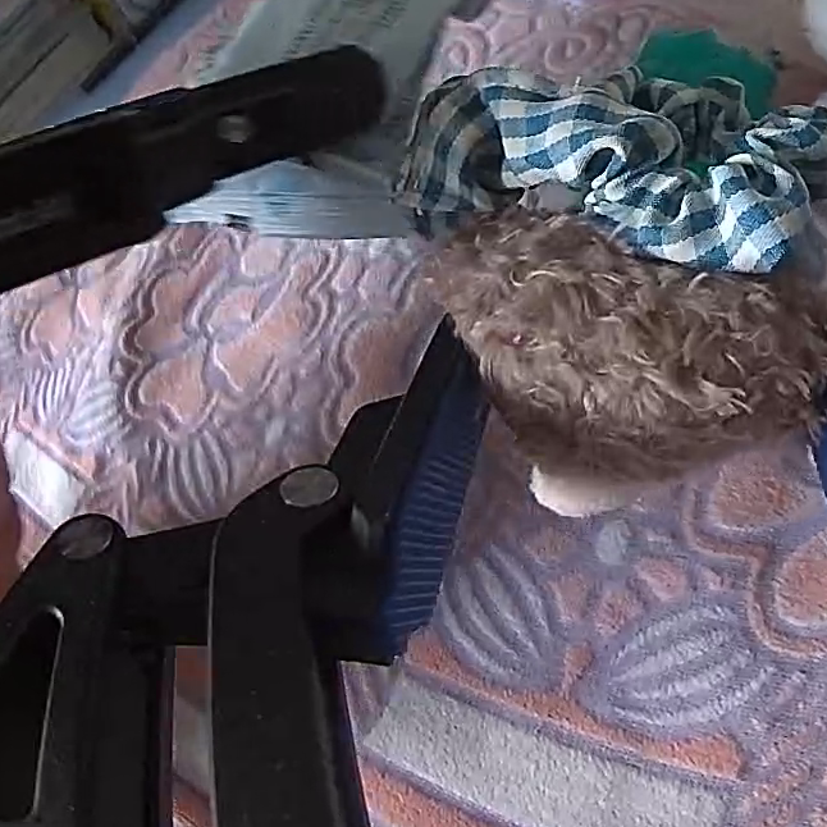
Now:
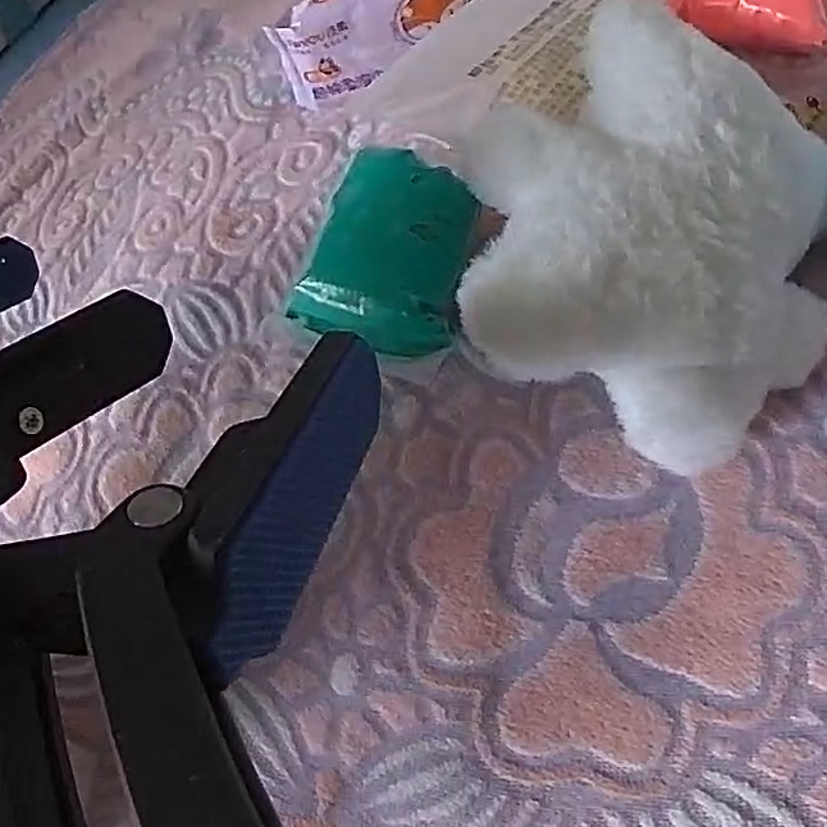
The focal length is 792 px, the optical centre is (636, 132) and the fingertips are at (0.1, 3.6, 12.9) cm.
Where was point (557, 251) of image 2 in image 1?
out of view
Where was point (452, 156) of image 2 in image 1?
[754, 34]
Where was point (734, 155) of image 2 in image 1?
out of view
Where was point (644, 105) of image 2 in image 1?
out of view
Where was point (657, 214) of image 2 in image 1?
out of view
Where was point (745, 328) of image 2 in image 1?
out of view
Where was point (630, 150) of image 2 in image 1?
out of view
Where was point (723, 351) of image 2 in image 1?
out of view
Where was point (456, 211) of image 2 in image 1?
[758, 85]
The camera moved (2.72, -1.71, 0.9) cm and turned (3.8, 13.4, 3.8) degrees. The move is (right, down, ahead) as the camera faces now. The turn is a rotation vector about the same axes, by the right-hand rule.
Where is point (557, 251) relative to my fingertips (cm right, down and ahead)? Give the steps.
In image 1: out of view, so can't triangulate
Depth ~ 13.2 cm
Right of the camera = (x - centre x) * depth / focal length = (557 - 636) * 13.2 / 792 = -1.3 cm
Down from the camera = (y - centre y) * depth / focal length = (251 - 132) * 13.2 / 792 = 2.0 cm
Offset = (right, down, depth) - fingertips = (-1.3, 2.0, 13.2) - (0.1, 3.6, 12.9) = (-1.4, -1.6, 0.3) cm
If I closed now, would that point be between the fingertips? maybe
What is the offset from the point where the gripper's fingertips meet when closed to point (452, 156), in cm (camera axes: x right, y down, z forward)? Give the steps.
In image 1: (754, 34)
Lens distortion: small
With the camera's turn undone = (754, 34) rotated by (-3.8, -13.4, -3.8) degrees = (563, 86)
Disparity in x = 563 - 452 = 111 px
Pixels from centre = 563 - 636 = -73 px
Depth = (focal length * move right - pixels from centre * move ahead) / disparity = (792 * 2.72 - (-73) * 0.9) / 111 = (2154.24 - (-65.7)) / 111 = 2219.94 / 111 = 20.0 cm
Right of the camera = (x - centre x) * depth / focal length = (452 - 636) * 20.0 / 792 = -4.6 cm
Down from the camera = (y - centre y) * depth / focal length = (156 - 132) * 20.0 / 792 = 0.6 cm
Offset = (right, down, depth) - fingertips = (-4.6, 0.6, 20.0) - (0.1, 3.6, 12.9) = (-4.7, -3.0, 7.1) cm
If I closed now, would that point be between the fingertips? no
